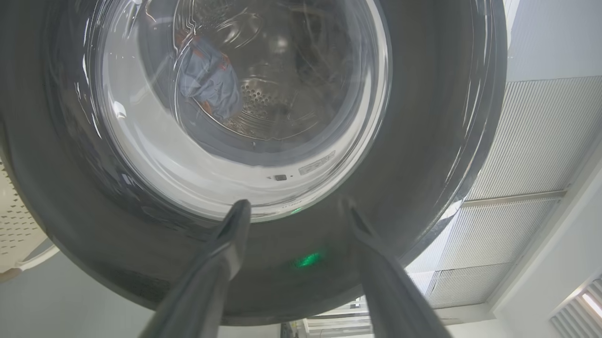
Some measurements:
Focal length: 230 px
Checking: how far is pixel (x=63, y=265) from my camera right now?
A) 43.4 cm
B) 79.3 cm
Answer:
A
